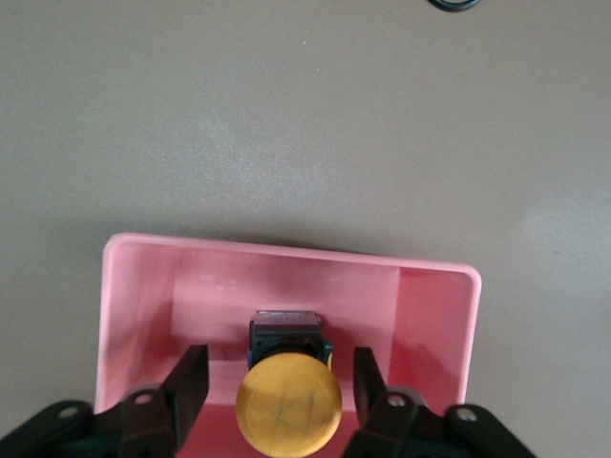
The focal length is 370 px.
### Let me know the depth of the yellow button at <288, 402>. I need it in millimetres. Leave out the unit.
130

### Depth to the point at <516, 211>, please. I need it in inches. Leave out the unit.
8.6

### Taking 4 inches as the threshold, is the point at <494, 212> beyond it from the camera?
yep

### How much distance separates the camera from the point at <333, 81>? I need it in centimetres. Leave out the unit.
20.5

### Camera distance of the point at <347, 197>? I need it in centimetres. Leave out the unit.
21.0

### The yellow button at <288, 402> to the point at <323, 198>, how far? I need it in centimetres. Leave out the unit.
11.2

